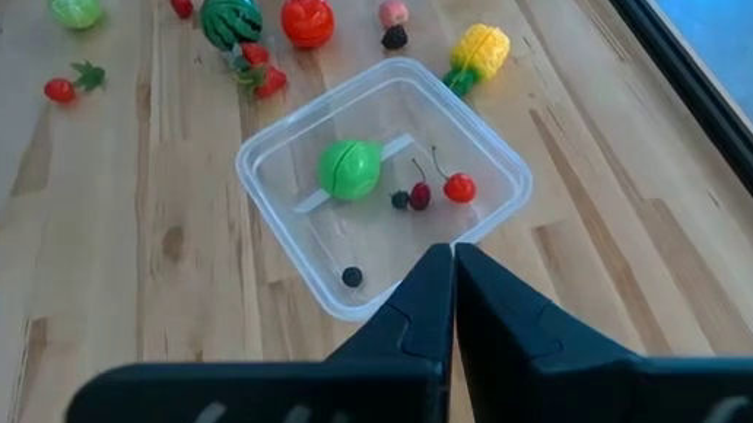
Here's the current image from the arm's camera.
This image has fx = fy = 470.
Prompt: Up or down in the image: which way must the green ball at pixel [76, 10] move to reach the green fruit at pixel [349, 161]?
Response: Down.

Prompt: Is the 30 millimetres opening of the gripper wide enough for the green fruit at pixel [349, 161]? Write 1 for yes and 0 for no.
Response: 0

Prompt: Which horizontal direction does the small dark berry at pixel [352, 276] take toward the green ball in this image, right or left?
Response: Left.

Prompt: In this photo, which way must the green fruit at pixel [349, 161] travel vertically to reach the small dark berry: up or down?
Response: Down.

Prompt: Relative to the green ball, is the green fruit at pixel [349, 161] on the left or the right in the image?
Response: Right.

